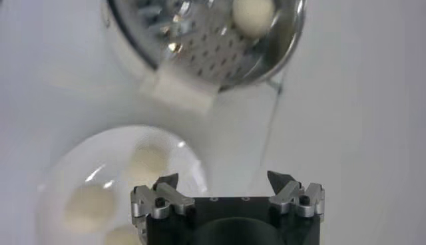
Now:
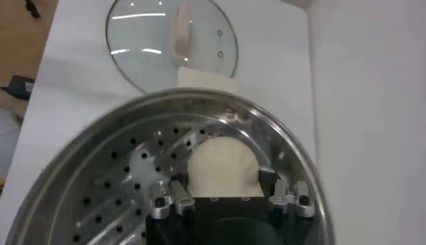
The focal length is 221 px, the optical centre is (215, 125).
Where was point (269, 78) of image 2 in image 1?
out of view
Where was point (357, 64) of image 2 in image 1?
out of view
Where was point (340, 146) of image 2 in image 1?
[314, 40]
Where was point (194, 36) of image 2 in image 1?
out of view
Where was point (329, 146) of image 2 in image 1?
[305, 41]
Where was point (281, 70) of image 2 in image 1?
out of view
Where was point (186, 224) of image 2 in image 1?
on the gripper
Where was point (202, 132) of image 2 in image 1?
out of view
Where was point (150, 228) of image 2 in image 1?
on the gripper
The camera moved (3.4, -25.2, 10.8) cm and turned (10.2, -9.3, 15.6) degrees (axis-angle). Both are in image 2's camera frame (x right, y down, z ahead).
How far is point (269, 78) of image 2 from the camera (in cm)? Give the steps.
Same point in image 1: out of view, so can't triangulate
Estimated depth: about 53.4 cm
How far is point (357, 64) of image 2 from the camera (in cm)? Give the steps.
Same point in image 1: out of view, so can't triangulate
Estimated depth: about 47.9 cm
